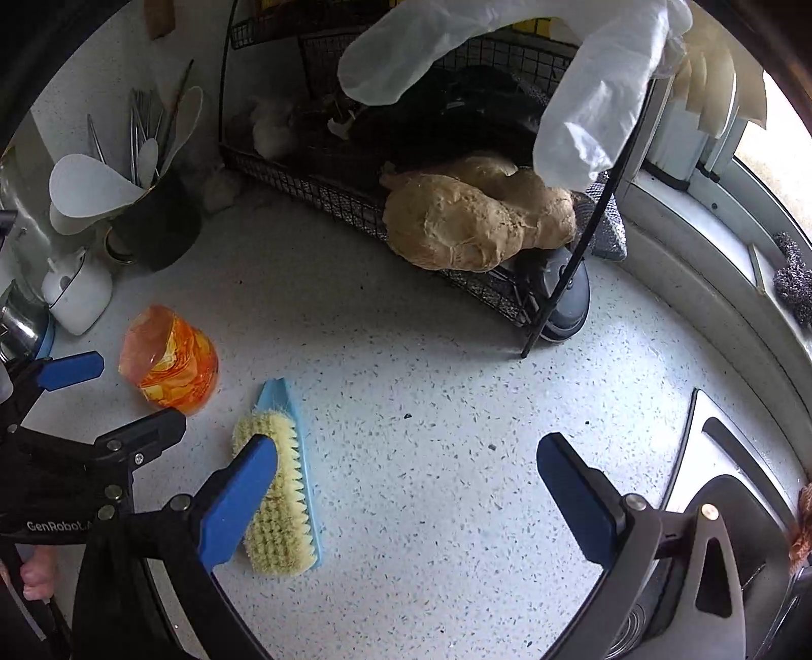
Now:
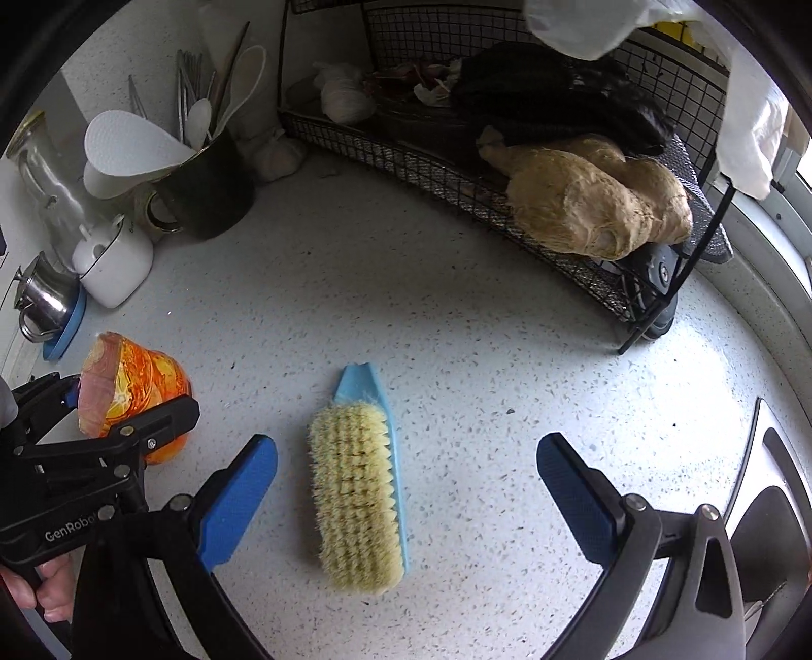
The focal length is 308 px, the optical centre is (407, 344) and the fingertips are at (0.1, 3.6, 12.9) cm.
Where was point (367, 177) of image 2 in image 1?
[292, 207]
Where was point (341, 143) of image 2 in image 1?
[270, 176]
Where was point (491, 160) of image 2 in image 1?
[390, 186]
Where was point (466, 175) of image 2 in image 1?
[368, 202]
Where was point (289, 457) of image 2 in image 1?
[223, 460]
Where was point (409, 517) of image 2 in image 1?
[320, 511]
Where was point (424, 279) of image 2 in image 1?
[335, 301]
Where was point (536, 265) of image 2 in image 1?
[435, 281]
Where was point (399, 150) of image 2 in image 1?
[314, 183]
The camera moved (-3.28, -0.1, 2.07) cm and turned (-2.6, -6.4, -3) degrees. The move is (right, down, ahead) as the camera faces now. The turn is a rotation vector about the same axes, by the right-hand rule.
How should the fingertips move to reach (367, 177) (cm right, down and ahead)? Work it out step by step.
In image 1: (292, 207)
Lens distortion: too large to triangulate
Depth by eye ≈ 22.0 cm
Right of the camera ≈ -3.3 cm
Down from the camera ≈ -13.4 cm
Offset = (right, down, depth) - fingertips = (-3.3, -13.4, 22.0) - (0.1, 3.6, 12.9) = (-3.4, -17.0, 9.1) cm
Between the fingers? no
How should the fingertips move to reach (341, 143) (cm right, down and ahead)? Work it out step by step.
In image 1: (270, 176)
Lens distortion: too large to triangulate
Depth by eye ≈ 19.9 cm
Right of the camera ≈ -5.2 cm
Down from the camera ≈ -15.6 cm
Offset = (right, down, depth) - fingertips = (-5.2, -15.6, 19.9) - (0.1, 3.6, 12.9) = (-5.3, -19.2, 7.0) cm
Between the fingers? no
